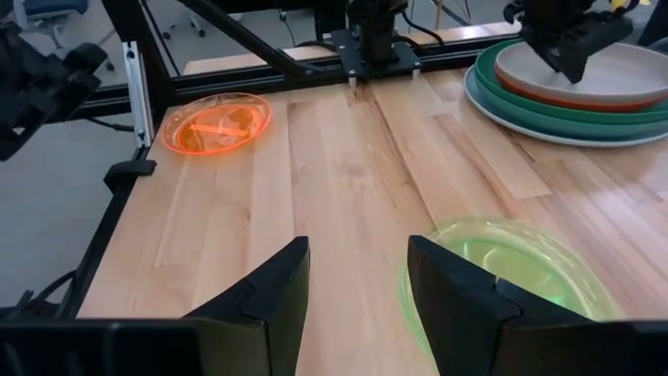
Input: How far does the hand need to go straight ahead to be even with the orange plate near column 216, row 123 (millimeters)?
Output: Around 395 mm
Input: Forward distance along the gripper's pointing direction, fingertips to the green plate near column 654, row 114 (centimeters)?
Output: Around 26.6 cm
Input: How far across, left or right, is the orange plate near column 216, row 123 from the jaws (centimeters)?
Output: Left 17.8 cm
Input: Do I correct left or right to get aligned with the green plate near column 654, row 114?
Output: Right
